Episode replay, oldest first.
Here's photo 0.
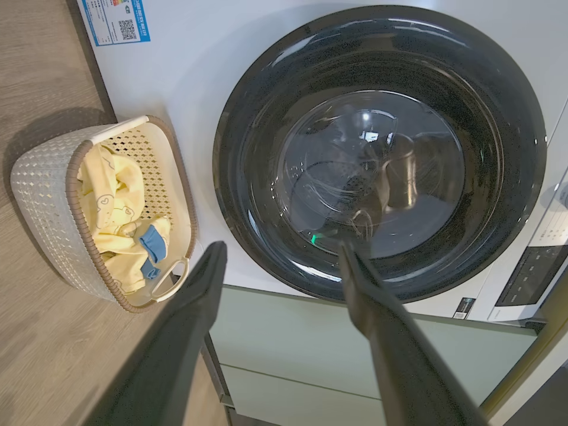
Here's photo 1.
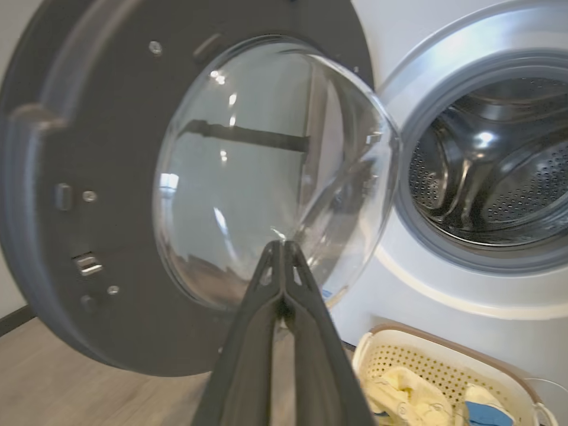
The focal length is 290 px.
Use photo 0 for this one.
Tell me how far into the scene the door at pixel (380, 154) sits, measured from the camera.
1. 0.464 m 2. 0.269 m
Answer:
1
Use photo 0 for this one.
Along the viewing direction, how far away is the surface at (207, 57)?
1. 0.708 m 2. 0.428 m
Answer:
2
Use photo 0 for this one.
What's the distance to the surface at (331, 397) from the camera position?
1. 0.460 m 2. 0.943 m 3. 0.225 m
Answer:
2
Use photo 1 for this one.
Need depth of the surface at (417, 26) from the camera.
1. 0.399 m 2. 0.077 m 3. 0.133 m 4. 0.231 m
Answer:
1
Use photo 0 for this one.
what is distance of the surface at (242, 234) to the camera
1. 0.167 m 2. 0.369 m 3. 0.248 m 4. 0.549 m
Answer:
4
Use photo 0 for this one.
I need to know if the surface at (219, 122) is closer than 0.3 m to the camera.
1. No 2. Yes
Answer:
1
